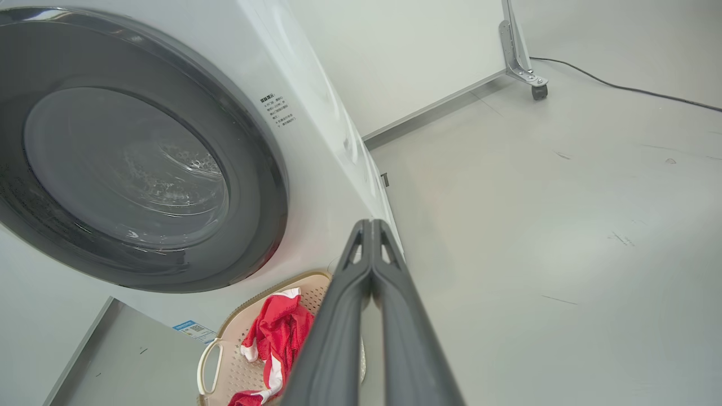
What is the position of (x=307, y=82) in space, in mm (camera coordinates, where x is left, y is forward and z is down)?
(93, 476, -249)

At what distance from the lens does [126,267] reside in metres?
0.50

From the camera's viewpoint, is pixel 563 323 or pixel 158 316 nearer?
pixel 563 323

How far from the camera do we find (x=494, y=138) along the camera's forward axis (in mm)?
852

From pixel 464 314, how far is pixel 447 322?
37mm

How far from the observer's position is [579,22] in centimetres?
111.9

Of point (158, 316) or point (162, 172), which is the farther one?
point (158, 316)

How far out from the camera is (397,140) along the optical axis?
1144mm

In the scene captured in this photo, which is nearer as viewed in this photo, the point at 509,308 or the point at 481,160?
the point at 509,308

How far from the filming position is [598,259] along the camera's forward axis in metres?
0.48

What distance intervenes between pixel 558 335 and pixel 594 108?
67.2 centimetres

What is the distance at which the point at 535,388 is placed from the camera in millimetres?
399

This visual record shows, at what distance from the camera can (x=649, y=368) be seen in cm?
35.1

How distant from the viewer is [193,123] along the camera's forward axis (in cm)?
36.6

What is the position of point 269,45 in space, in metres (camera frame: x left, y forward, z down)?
(0.116, 0.346, -0.230)

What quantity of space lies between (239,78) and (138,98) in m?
0.13

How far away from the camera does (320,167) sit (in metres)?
0.45

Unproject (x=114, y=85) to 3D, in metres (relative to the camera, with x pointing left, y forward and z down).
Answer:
(0.308, 0.330, -0.176)

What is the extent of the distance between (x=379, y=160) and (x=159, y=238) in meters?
0.79

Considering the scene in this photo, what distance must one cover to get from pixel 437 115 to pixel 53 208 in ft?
3.80

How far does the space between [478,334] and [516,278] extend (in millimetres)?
135

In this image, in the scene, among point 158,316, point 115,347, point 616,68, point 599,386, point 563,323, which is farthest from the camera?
point 115,347

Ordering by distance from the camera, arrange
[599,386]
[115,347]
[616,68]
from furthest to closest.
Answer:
[115,347] → [616,68] → [599,386]
